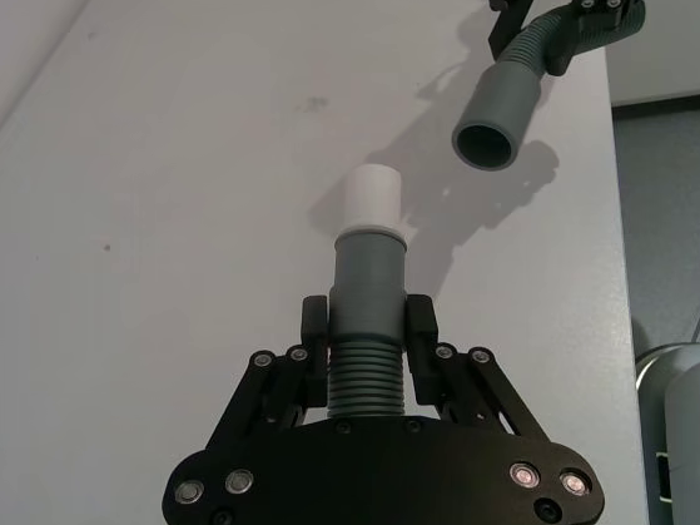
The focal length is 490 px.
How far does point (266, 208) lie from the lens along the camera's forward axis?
34.9cm

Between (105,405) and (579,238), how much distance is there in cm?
29.4

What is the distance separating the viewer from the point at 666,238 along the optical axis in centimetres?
104.9

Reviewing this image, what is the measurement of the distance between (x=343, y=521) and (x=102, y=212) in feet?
1.161

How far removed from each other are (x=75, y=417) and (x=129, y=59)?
1.114 ft

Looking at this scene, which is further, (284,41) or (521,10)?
(284,41)

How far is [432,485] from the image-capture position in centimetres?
10.6

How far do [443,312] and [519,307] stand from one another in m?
0.041

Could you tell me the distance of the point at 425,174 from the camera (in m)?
0.324

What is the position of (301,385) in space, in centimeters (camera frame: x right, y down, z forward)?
(-1.4, 3.6, 14.4)

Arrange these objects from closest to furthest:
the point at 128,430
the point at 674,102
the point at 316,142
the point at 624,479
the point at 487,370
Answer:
1. the point at 487,370
2. the point at 624,479
3. the point at 128,430
4. the point at 316,142
5. the point at 674,102

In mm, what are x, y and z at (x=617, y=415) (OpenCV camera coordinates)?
(129, 73, 235)

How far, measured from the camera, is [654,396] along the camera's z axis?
741 mm

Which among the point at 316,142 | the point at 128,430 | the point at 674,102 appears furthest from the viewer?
the point at 674,102

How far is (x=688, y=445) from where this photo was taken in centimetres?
63.9

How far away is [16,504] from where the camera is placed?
269 millimetres

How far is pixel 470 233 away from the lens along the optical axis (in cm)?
29.8

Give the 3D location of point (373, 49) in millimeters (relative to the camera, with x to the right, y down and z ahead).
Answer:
(19, -172, 394)

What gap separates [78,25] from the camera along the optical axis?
0.519 meters

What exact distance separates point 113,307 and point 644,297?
3.370 feet

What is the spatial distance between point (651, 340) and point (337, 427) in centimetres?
104.9

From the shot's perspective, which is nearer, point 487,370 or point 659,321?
point 487,370

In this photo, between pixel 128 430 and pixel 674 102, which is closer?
pixel 128 430
